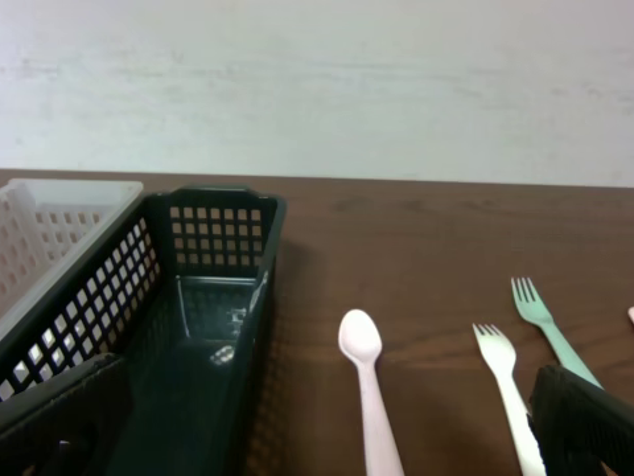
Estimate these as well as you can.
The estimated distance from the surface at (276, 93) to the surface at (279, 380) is 38.8 centimetres.
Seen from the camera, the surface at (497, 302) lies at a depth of 38.0 centimetres.
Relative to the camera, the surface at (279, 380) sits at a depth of 30.8 centimetres.
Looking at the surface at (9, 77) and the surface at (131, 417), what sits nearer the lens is the surface at (131, 417).
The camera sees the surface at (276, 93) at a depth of 56.2 centimetres.
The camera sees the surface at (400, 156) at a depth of 59.9 centimetres.
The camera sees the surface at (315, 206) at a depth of 54.3 centimetres.
